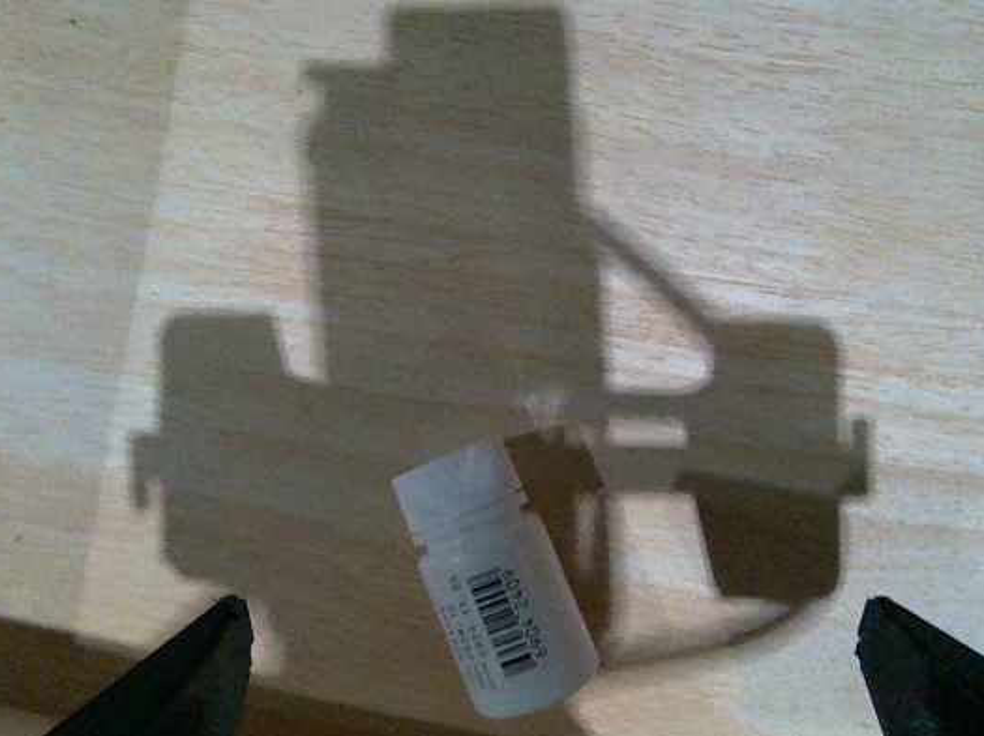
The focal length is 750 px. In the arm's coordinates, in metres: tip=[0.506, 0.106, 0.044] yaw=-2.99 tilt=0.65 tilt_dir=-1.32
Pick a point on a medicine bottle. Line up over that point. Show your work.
Medicine bottle: pixel (493, 583)
Where the gripper would land: (546, 602)
Gap right in the image ≈ -0.011 m
Gap up in the image ≈ 0.004 m
Image right, in the arm's axes = (cos(yaw), sin(yaw)) = (cos(-2.99), sin(-2.99)) = (-0.989, -0.151)
Image up, in the arm's axes = (-sin(yaw), cos(yaw)) = (0.151, -0.989)
Move = gap right × image right + gap up × image up = -0.011 × (-0.989, -0.151) + 0.004 × (0.151, -0.989) = (0.011, -0.002) m
Goal = tip + move = (0.506, 0.106) + (0.011, -0.002) = (0.517, 0.104) m
Length of the move = √(0.011² + (-0.002)²) = 0.011 m
Already lined up (within 0.02 m)? 0.011 < 0.02, so yes
